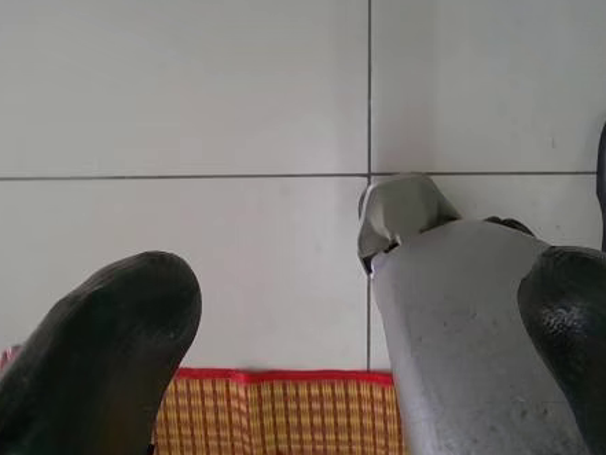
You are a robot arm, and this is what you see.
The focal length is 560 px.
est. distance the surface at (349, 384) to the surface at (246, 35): 40.3 centimetres
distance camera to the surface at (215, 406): 65.2 centimetres
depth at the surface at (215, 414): 65.3 centimetres
